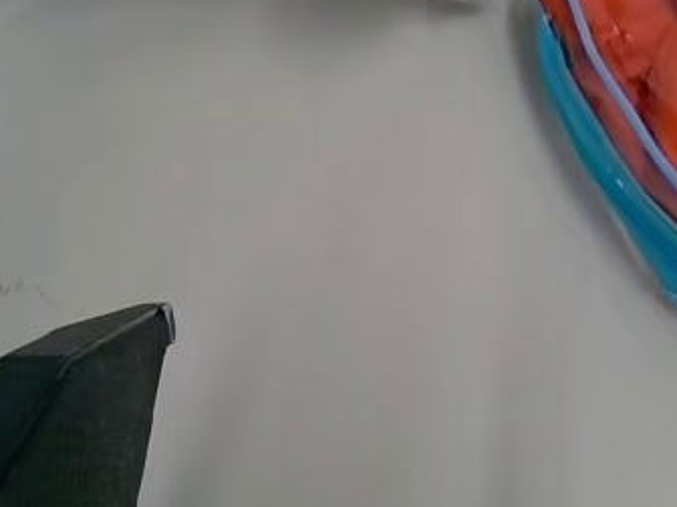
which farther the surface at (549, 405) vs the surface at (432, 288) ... The surface at (432, 288).
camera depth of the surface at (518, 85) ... 330 mm.
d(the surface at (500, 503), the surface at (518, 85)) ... 187 mm.
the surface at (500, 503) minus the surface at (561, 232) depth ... -63 mm.
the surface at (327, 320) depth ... 256 mm.
